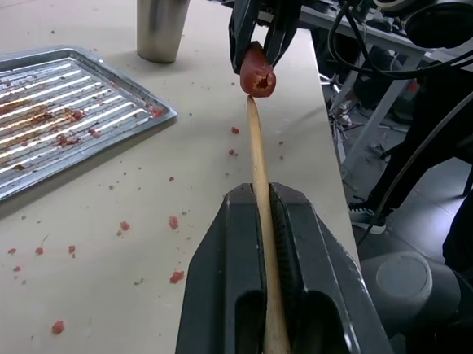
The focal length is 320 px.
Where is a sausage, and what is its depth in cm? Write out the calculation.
Pixel: (256, 73)
Endpoints: (241, 69), (273, 69)
Size in pixels = 273 - 241 = 32 px
True size ≈ 1.7 cm
Depth = focal length * true size / size in pixels = 320 * 1.7 / 32 = 17.0 cm
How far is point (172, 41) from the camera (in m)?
0.381
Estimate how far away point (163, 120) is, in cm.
28.5
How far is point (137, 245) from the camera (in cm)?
19.2
